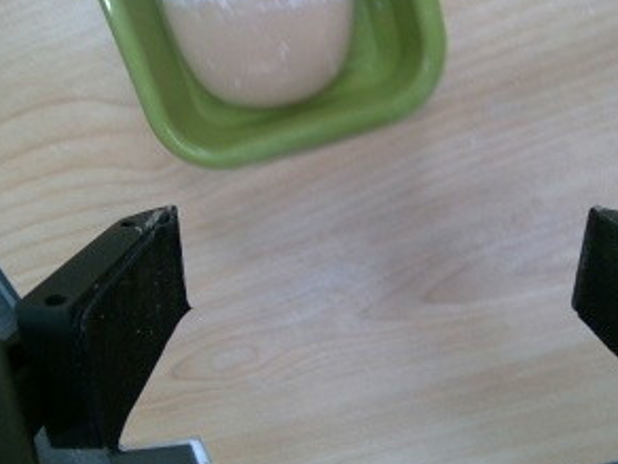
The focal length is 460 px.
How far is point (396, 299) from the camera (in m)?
0.204
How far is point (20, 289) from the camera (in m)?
0.205
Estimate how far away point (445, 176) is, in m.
0.183
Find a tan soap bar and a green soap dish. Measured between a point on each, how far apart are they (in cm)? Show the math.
Tan soap bar: at (259, 20), depth ~ 13.0 cm
Green soap dish: at (221, 134), depth ~ 14.8 cm
Difference across the image ~ 3.3 cm
Depth difference = 14.8 - 13.0 = 1.8 cm
Straight-line distance = sqrt(difference across the image**2 + depth difference**2) = sqrt(3.3**2 + 1.8**2) = 3.8 cm
